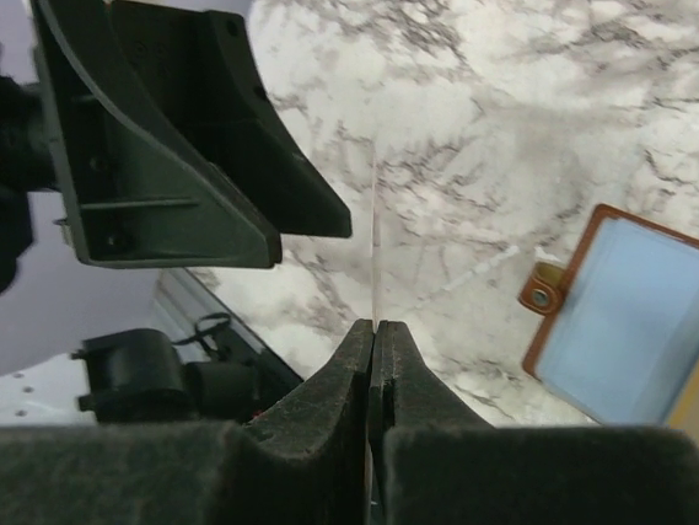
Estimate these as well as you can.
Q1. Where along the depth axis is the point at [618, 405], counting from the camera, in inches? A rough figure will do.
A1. About 10 inches.

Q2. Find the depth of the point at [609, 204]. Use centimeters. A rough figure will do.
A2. The depth is 28 centimeters.

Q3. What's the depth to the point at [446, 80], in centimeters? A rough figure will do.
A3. Depth: 38 centimeters.

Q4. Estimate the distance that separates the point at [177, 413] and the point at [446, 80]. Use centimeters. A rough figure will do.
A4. 33 centimeters or so.

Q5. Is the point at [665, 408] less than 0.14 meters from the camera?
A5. Nope

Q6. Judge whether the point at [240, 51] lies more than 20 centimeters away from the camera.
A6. Yep

